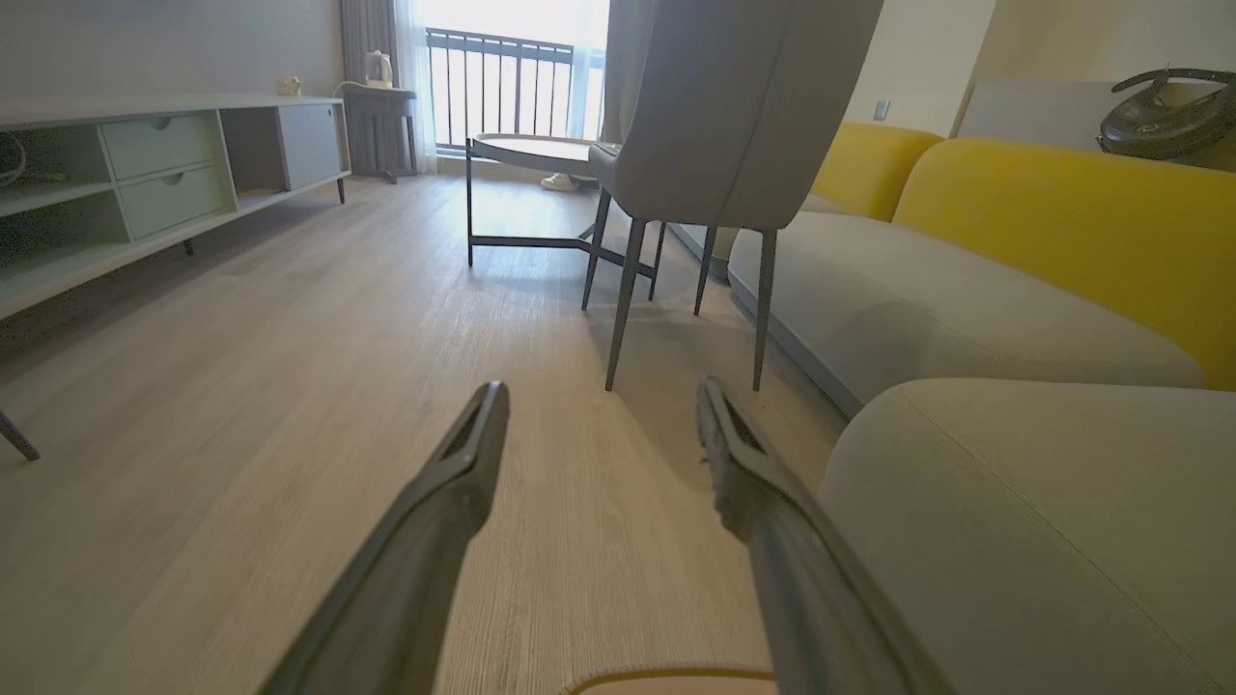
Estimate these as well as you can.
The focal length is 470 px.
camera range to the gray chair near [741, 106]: 85.8 centimetres.
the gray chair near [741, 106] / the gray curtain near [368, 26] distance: 339.6 centimetres.
